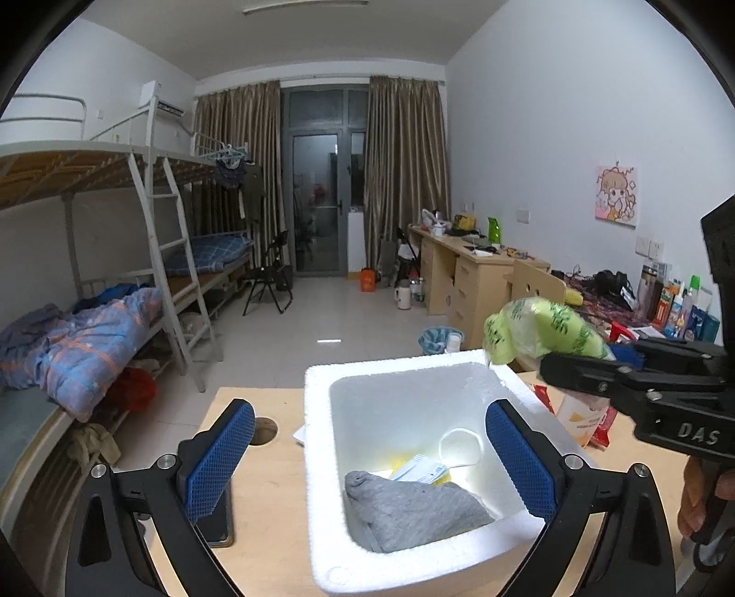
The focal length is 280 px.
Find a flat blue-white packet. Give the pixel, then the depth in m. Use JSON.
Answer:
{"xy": [421, 469], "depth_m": 0.249}

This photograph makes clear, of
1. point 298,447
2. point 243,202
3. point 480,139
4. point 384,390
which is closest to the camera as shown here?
point 384,390

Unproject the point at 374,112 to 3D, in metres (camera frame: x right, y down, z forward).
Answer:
(0.067, -2.517, 2.776)

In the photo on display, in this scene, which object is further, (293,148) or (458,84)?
(293,148)

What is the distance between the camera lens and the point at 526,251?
5.475ft

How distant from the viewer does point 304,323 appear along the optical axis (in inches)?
95.18

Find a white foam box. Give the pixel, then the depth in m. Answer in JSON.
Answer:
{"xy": [319, 459], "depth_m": 0.144}

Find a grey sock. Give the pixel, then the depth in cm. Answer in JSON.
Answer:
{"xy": [414, 510], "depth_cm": 17.7}

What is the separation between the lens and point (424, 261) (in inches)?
103.96

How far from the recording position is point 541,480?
6.0cm

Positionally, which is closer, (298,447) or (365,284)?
(298,447)

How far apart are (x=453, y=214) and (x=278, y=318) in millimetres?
2324

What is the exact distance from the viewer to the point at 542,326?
0.113m

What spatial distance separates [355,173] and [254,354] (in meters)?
2.546

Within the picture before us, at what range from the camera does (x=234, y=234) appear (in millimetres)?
3006

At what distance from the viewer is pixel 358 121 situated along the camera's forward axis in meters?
2.939

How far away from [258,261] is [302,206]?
895 mm

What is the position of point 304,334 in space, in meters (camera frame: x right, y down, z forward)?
(-0.512, 0.120, 2.217)

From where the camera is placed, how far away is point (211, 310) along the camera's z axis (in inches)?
92.68

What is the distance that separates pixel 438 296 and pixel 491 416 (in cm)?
247.3
